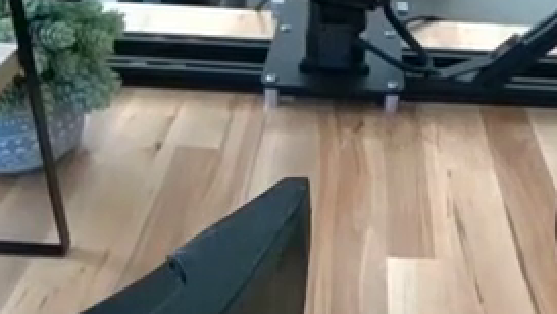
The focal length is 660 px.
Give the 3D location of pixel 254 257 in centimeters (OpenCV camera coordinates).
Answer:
(-0.2, 1.1, 7.8)

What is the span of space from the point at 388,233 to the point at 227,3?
2.14 metres

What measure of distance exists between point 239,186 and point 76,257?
0.394ft

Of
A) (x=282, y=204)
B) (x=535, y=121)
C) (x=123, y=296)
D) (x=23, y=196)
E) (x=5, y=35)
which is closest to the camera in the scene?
(x=123, y=296)

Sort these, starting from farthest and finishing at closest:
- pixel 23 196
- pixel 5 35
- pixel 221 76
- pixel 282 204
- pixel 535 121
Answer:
pixel 221 76 > pixel 535 121 > pixel 23 196 > pixel 5 35 > pixel 282 204

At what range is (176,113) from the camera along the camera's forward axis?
0.59 metres

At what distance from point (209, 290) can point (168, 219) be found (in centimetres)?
41.4

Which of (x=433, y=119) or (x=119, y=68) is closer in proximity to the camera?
(x=433, y=119)

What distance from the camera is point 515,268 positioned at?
1.392 feet

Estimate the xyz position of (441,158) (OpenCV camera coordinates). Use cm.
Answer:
(13.3, 0.1, 52.8)

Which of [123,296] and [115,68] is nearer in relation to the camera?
[123,296]

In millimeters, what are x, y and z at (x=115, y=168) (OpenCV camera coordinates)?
(-120, 7, 526)

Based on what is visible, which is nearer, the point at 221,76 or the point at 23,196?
the point at 23,196

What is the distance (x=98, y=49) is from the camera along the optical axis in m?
0.49

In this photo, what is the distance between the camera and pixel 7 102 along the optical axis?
1.505 ft

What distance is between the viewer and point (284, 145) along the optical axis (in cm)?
54.7

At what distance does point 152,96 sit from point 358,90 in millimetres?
185

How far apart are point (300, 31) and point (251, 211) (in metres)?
0.58

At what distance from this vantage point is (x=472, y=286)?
0.41 meters

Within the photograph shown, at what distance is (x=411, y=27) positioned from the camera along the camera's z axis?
27.61 inches

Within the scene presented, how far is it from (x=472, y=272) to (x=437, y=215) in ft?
0.19

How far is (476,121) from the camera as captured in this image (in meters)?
0.57

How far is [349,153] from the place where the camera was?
0.54 metres
